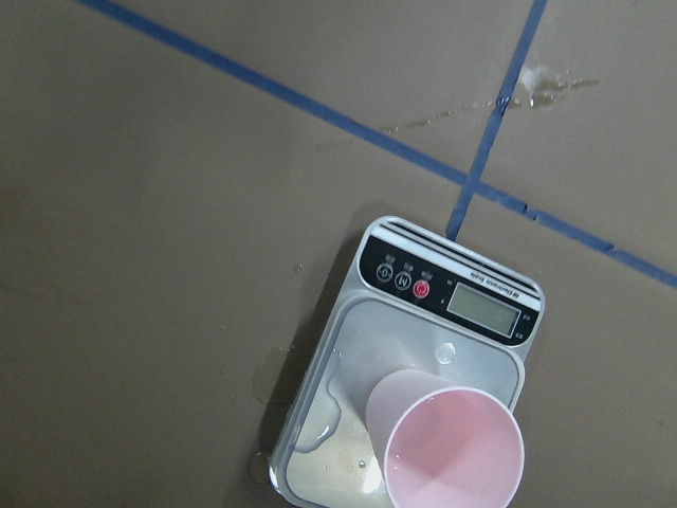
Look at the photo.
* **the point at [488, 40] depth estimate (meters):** 0.371
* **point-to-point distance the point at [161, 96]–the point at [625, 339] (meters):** 0.402
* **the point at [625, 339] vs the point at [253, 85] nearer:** point at [253, 85]
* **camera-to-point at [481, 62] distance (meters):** 0.371
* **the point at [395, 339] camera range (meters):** 0.336
